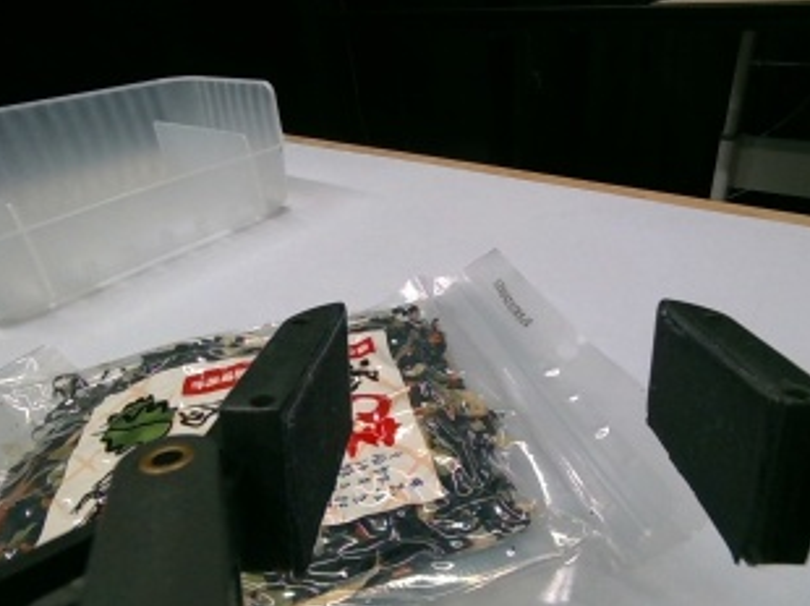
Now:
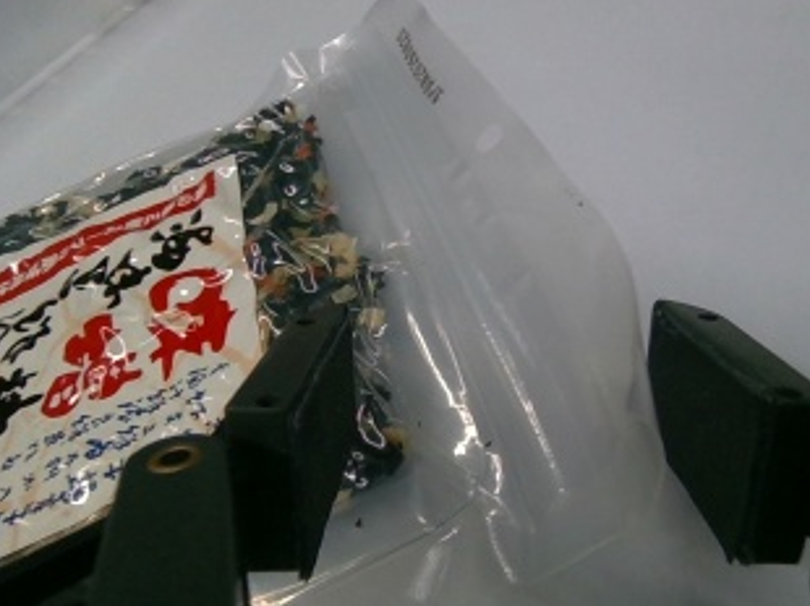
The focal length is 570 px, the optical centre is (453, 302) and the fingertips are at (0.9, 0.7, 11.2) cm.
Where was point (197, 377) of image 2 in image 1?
[379, 458]
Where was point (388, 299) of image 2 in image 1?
[510, 433]
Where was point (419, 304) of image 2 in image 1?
[532, 439]
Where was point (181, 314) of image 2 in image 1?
[360, 420]
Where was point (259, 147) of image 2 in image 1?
[397, 329]
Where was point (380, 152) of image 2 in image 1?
[483, 350]
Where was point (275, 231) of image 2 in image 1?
[425, 381]
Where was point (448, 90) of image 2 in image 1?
[536, 320]
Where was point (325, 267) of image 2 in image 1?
[462, 408]
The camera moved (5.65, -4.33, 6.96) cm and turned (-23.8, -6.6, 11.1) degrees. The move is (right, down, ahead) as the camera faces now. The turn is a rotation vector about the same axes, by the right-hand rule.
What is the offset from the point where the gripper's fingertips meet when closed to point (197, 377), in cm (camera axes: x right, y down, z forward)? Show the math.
Match in image 1: (379, 458)
Lens distortion: small
Without the rotation = (379, 458) rotated by (23.8, 6.6, -11.1) degrees = (454, 222)
Parallax in x = 454 − 197 = 257 px
Pixels from centre = 454 − 453 = 1 px
Depth = (focal length × move right − pixels from centre × move ahead) ÷ parallax = (570 × 5.65 − 1 × 6.96) ÷ 257 = (3220.5 − 6.96) ÷ 257 = 3213.54 ÷ 257 = 12.5 cm
Right of the camera = (x − centre x) × depth ÷ focal length = (197 − 453) × 12.5 ÷ 570 = -5.6 cm
Down from the camera = (y − centre y) × depth ÷ focal length = (377 − 302) × 12.5 ÷ 570 = 1.6 cm
Offset = (right, down, depth) − fingertips = (-5.6, 1.6, 12.5) − (0.9, 0.7, 11.2) = (-6.5, 0.9, 1.3) cm
Between the fingers? no
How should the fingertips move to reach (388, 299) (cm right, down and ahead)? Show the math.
Match in image 1: (510, 433)
Lens distortion: small
Without the rotation = (510, 433) rotated by (23.8, 6.6, -11.1) degrees = (579, 174)
Parallax in x = 579 − 388 = 191 px
Pixels from centre = 579 − 453 = 126 px
Depth = (focal length × move right − pixels from centre × move ahead) ÷ parallax = (570 × 5.65 − 126 × 6.96) ÷ 191 = (3220.5 − 876.96) ÷ 191 = 2343.54 ÷ 191 = 12.3 cm
Right of the camera = (x − centre x) × depth ÷ focal length = (388 − 453) × 12.3 ÷ 570 = -1.4 cm
Down from the camera = (y − centre y) × depth ÷ focal length = (299 − 302) × 12.3 ÷ 570 = -0.1 cm
Offset = (right, down, depth) − fingertips = (-1.4, -0.1, 12.3) − (0.9, 0.7, 11.2) = (-2.3, -0.8, 1.1) cm
Between the fingers? maybe
